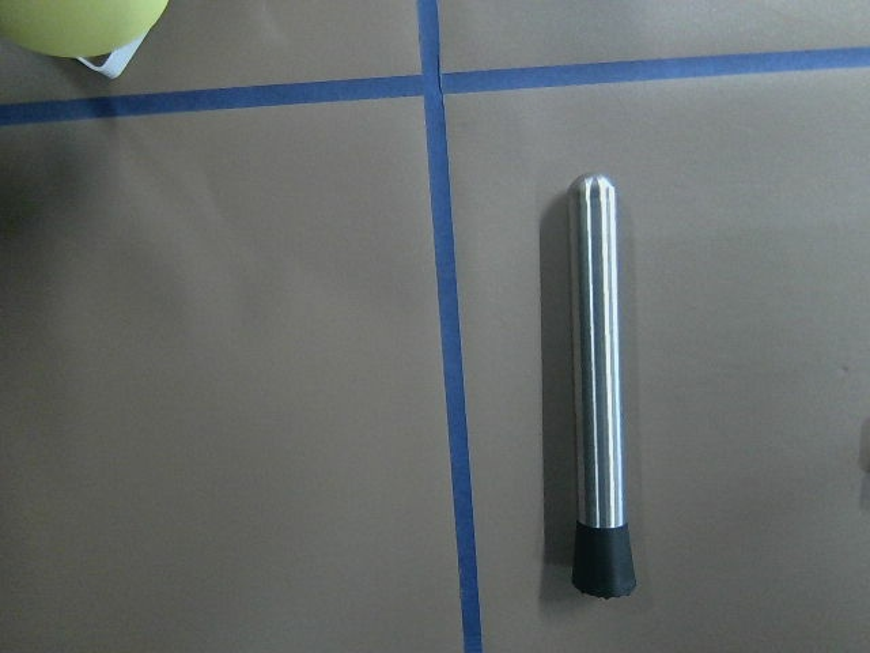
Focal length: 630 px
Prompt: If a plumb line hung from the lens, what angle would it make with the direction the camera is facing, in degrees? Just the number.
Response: 6

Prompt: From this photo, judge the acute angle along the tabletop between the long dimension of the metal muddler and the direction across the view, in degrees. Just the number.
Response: 89

